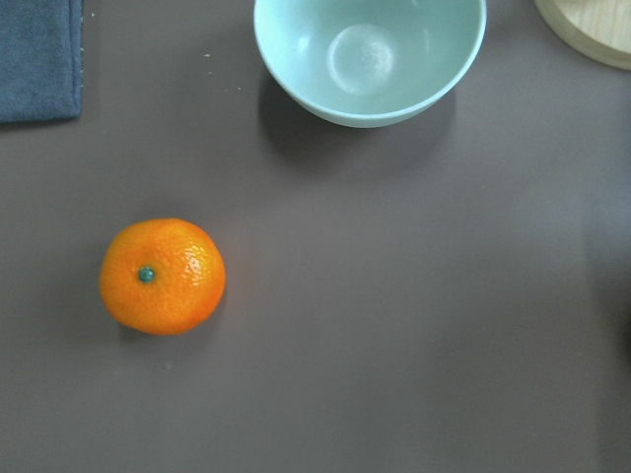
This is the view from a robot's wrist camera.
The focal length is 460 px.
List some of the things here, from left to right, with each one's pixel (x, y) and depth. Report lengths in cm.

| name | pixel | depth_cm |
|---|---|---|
| blue cloth | [40, 56] | 32.6 |
| orange tangerine | [159, 276] | 25.3 |
| light green bowl | [352, 63] | 31.7 |

